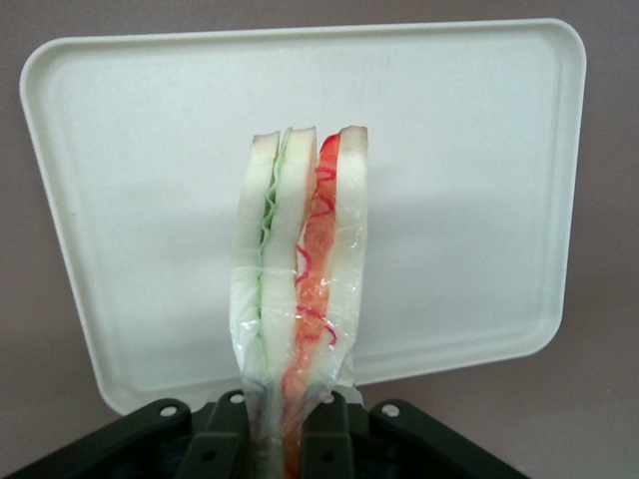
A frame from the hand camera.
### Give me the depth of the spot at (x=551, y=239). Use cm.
31.7

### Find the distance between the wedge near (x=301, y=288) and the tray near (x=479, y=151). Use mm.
224

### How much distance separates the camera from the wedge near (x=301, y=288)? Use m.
0.120

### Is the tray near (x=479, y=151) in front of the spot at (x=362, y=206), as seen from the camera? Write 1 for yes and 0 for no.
0

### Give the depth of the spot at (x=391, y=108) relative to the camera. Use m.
0.269

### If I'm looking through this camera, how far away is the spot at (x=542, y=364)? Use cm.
35.0

